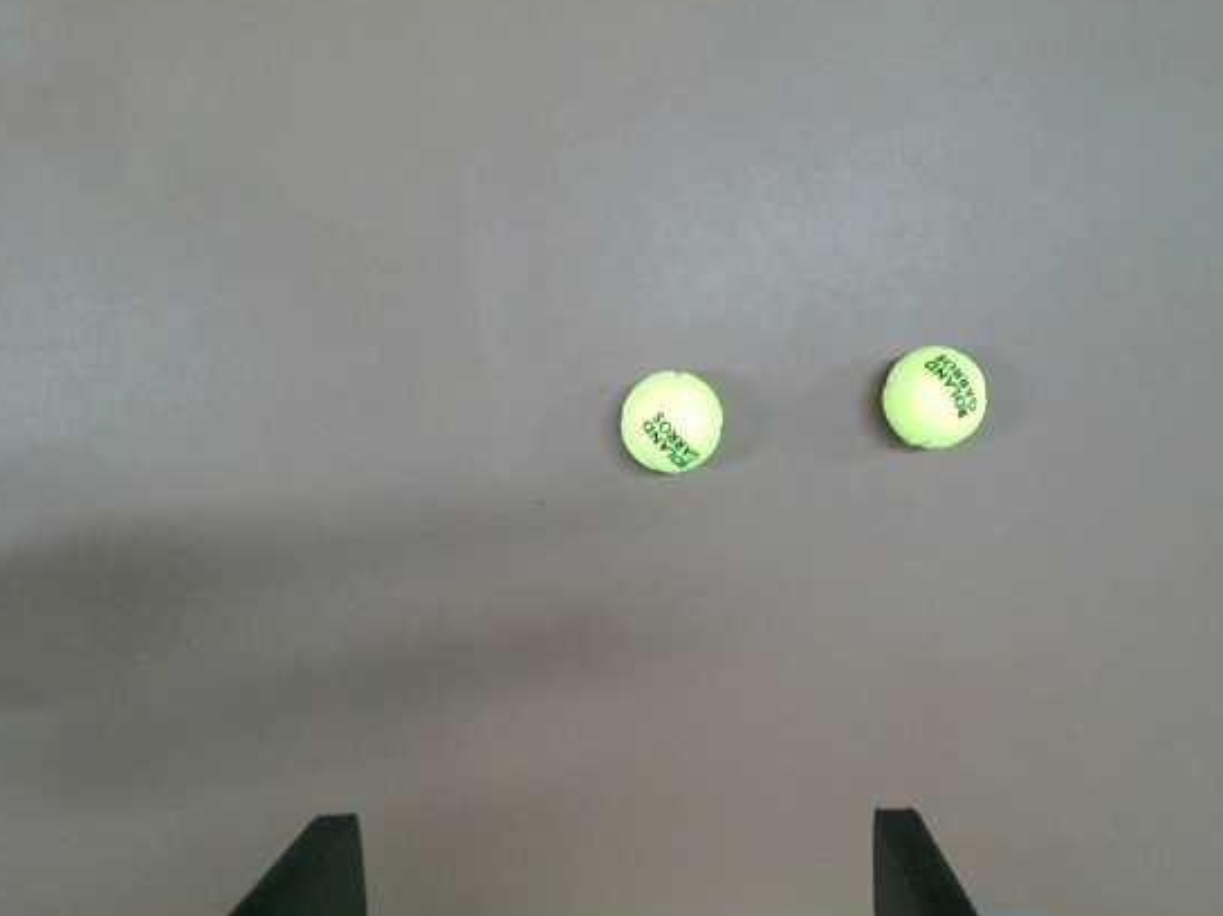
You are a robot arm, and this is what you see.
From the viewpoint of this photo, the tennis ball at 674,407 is 56.4 cm away.
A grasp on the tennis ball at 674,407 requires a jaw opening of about 6.5 cm.
